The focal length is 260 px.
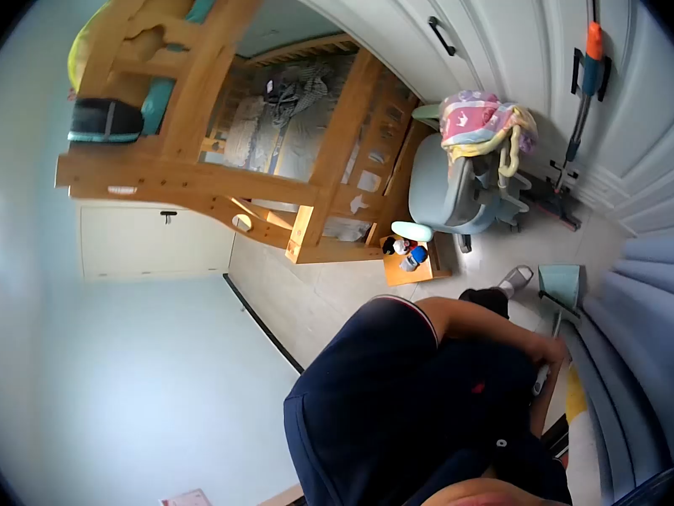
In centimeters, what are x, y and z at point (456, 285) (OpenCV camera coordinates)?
(69.3, 18.2, 138.5)

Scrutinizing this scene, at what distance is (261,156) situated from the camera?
2.029 metres

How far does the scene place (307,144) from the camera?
5.346 ft

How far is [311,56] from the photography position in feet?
5.003

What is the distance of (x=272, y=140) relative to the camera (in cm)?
191.2

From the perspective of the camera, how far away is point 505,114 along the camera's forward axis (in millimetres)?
440

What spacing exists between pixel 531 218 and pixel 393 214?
758 mm

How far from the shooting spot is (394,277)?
4.399 ft

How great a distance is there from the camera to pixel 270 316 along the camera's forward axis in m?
2.481

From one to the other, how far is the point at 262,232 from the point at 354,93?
654 millimetres

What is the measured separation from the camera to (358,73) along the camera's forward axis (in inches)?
31.05

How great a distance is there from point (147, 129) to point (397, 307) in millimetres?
705

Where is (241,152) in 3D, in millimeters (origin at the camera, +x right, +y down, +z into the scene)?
(-902, -950, 2202)

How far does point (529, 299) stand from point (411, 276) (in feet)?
2.300

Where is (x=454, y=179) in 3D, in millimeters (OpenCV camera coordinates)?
(301, -192, 601)

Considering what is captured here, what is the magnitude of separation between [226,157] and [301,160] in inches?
48.02

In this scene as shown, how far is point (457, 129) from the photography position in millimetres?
547

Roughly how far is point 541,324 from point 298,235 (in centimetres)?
136.0
